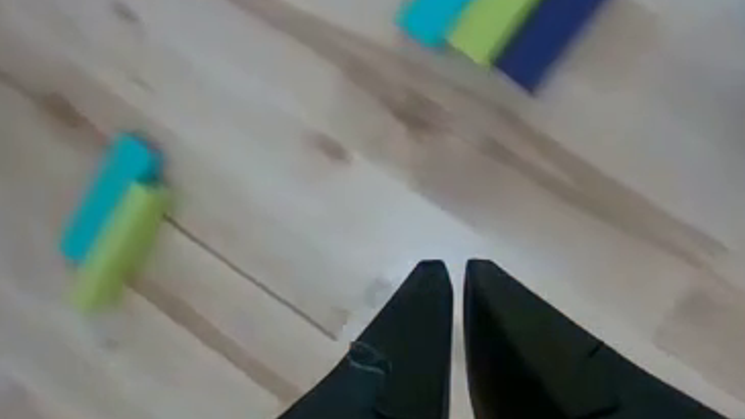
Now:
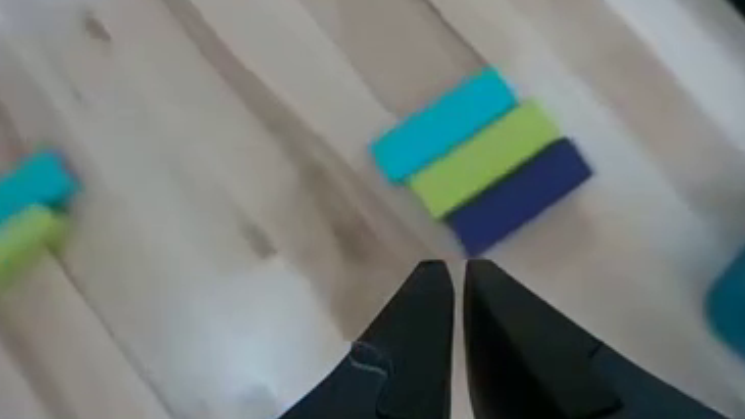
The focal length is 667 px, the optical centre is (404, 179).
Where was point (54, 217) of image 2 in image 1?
[154, 189]
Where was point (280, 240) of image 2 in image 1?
[347, 138]
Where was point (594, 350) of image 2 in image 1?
on the gripper
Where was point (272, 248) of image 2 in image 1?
[343, 148]
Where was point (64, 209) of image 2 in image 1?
[161, 180]
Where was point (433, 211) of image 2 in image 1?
[477, 60]
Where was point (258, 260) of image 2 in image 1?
[335, 164]
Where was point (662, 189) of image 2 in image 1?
out of view
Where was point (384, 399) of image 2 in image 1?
on the gripper
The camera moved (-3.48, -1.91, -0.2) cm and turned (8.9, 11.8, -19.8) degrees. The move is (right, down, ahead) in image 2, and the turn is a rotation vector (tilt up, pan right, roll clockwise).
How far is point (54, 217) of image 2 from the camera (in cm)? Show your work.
Same point in image 1: (154, 189)
Lens distortion: small
With the camera's turn undone = (154, 189) rotated by (-8.9, -11.8, 19.8) degrees = (-23, 178)
Disparity in x = -23 − 54 = -77 px
Pixels from centre = -23 − 404 = -427 px
Depth = (focal length × move right − pixels from centre × move ahead) ÷ disparity = (667 × (-3.48) − (-427) × (-0.2)) ÷ (-77) = (-2321.16 − 85.4) ÷ (-77) = -2406.56 ÷ (-77) = 31.3 cm
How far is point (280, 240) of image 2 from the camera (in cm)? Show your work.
Same point in image 1: (347, 138)
Lens distortion: small
With the camera's turn undone = (347, 138) rotated by (-8.9, -11.8, 19.8) degrees = (207, 199)
Disparity in x = 207 − 280 = -73 px
Pixels from centre = 207 − 404 = -197 px
Depth = (focal length × move right − pixels from centre × move ahead) ÷ disparity = (667 × (-3.48) − (-197) × (-0.2)) ÷ (-73) = (-2321.16 − 39.4) ÷ (-73) = -2360.56 ÷ (-73) = 32.3 cm
